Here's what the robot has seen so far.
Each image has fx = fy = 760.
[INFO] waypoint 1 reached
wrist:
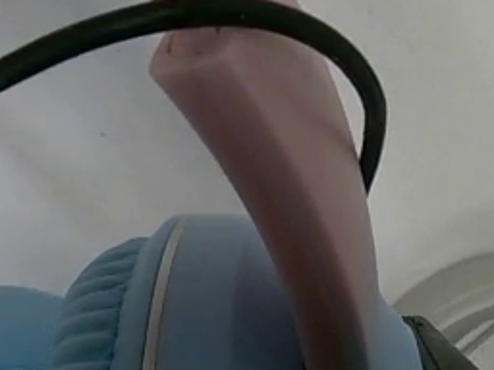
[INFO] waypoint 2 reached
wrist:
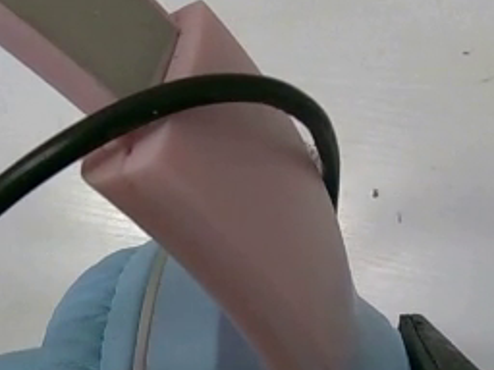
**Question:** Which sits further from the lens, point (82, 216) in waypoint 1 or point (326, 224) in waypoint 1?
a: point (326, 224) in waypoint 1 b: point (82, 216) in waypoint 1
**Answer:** b

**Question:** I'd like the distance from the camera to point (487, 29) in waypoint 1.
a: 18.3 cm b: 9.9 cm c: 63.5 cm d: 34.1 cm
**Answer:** d

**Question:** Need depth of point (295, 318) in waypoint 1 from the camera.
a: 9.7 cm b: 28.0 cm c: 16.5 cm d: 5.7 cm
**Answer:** a

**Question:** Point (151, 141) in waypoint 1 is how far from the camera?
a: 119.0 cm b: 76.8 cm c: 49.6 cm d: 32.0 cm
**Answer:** d

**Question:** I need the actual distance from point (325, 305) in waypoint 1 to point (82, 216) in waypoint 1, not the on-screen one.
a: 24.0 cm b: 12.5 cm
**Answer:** a

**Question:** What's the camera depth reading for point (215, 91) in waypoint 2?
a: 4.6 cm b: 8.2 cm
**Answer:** b

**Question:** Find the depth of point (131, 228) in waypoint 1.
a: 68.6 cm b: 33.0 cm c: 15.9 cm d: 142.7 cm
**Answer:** b

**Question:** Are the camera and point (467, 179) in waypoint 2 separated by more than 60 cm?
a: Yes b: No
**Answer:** b

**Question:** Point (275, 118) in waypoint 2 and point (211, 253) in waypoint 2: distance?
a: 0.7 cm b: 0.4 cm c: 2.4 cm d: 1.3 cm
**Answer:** c

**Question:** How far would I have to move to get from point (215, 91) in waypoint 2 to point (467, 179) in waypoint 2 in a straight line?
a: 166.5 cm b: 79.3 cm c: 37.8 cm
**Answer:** c

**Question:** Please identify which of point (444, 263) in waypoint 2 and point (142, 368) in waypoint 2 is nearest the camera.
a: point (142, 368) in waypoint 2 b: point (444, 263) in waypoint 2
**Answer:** a

